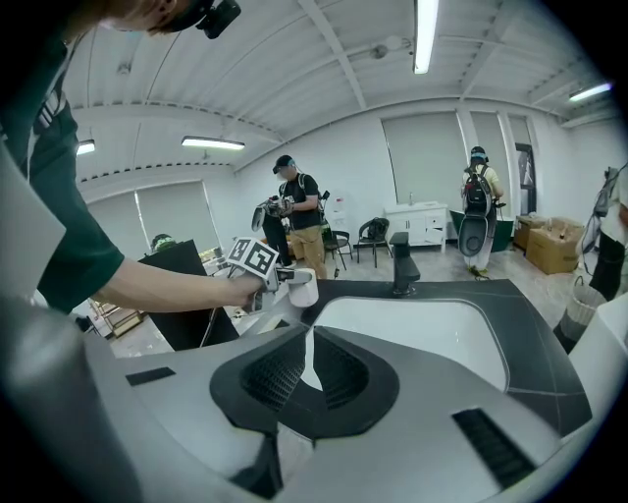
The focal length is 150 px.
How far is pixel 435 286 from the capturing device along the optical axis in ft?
1.294

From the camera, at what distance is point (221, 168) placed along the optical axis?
3489mm

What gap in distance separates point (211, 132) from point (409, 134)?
11.496 ft

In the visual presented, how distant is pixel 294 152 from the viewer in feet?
9.768

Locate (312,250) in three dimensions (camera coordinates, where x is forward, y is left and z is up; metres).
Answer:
(1.591, -0.006, 0.020)

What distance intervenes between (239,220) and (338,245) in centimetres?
331.5

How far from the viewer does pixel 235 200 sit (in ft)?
13.191

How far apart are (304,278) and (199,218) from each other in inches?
165.79

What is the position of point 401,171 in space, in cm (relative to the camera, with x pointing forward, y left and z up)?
(234.7, -168.4, 150.8)

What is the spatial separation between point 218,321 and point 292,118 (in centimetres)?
337.0

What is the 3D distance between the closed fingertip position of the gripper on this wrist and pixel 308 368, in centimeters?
25.8

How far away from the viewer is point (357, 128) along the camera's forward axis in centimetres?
230.0

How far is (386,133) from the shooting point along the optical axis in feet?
7.192

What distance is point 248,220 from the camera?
4.195 metres

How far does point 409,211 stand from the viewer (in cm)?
206.3

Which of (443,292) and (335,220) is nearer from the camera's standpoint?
(443,292)

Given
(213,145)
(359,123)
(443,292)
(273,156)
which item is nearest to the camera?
(443,292)

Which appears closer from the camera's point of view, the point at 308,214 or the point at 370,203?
the point at 308,214

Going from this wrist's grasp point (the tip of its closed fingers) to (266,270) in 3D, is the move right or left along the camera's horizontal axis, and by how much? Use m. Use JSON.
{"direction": "left", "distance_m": 0.087}

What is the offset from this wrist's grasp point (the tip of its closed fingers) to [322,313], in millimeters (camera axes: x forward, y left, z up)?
(325, -39, -135)

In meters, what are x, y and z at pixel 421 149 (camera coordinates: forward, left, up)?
(2.046, -2.007, 1.872)

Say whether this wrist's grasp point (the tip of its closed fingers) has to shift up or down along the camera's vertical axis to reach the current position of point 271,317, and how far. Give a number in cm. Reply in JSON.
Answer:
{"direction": "down", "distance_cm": 15.6}

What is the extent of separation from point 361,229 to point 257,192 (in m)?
2.929

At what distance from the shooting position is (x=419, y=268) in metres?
1.818

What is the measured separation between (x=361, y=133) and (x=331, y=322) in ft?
10.609

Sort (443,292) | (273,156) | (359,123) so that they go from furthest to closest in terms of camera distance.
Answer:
1. (273,156)
2. (359,123)
3. (443,292)
